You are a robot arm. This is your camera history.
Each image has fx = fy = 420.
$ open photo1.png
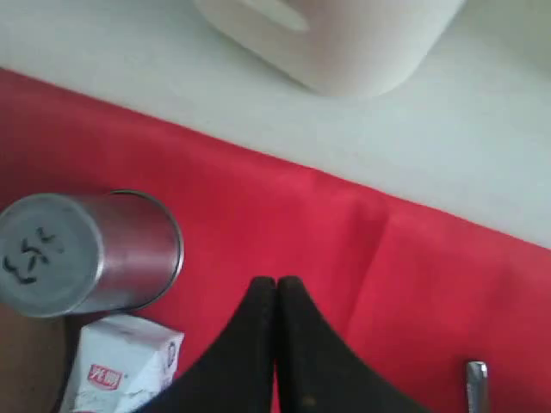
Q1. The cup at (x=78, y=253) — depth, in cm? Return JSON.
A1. {"answer_cm": 19.2}

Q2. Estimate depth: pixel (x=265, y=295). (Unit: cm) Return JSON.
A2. {"answer_cm": 10.2}

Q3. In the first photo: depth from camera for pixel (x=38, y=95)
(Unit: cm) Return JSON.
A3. {"answer_cm": 28.5}

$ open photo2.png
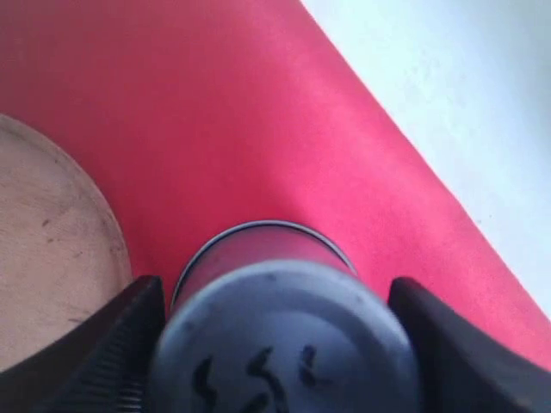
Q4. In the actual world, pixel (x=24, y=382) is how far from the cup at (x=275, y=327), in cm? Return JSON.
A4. {"answer_cm": 4.4}

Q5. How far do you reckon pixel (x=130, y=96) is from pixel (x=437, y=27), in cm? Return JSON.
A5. {"answer_cm": 12.9}

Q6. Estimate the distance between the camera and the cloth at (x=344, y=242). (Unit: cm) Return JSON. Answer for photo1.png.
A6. {"answer_cm": 25.3}

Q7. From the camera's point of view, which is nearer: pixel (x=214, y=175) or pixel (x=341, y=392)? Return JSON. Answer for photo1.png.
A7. {"answer": "pixel (x=341, y=392)"}

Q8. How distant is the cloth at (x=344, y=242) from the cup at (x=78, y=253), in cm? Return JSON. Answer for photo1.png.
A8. {"answer_cm": 14.3}

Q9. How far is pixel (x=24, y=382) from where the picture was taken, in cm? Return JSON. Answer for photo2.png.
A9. {"answer_cm": 6.7}

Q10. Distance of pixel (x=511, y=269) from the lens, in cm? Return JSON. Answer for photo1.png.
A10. {"answer_cm": 23.8}

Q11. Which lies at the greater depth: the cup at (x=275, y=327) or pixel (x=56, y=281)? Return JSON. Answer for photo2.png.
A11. {"answer": "pixel (x=56, y=281)"}

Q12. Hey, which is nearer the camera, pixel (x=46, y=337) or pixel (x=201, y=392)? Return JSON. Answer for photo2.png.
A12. {"answer": "pixel (x=201, y=392)"}

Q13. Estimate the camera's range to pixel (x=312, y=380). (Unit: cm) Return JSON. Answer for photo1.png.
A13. {"answer_cm": 6.9}

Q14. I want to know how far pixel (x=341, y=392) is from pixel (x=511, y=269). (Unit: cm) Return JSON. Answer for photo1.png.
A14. {"answer_cm": 21.2}

